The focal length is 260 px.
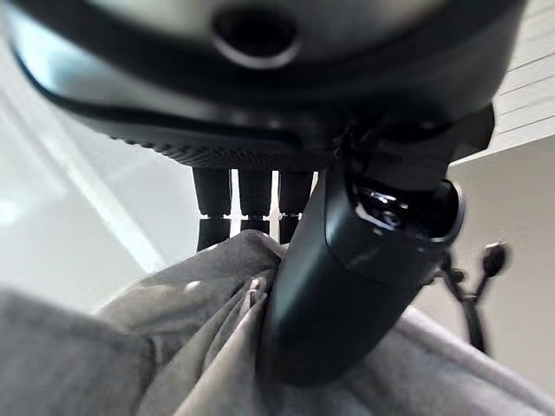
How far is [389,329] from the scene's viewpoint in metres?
0.079

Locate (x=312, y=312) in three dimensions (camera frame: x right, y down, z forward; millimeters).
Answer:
(7, 28, 78)

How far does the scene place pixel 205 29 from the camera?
0.142 ft

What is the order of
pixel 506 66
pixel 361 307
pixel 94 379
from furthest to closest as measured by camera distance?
1. pixel 94 379
2. pixel 361 307
3. pixel 506 66

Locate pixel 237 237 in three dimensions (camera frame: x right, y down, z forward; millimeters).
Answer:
(-24, 9, 120)

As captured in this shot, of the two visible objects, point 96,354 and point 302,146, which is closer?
point 302,146

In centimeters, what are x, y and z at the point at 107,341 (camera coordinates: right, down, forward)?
(-7.3, 4.9, 10.5)

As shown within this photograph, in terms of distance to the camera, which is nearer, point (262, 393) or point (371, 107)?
point (371, 107)

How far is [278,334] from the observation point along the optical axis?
8.8 cm

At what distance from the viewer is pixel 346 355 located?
0.278ft

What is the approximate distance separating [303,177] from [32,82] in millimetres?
105

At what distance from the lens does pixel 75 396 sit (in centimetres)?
9.6

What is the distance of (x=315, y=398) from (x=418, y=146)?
0.091 meters

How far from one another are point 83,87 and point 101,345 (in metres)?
0.099

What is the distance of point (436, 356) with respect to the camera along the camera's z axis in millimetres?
86

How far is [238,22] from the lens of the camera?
4.3 centimetres

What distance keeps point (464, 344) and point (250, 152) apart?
92mm

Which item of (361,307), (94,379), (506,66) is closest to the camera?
(506,66)

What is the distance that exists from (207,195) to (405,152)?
0.107 meters

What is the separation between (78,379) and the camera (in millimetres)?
98

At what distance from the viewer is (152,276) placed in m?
0.120

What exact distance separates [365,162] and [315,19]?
3.2 centimetres
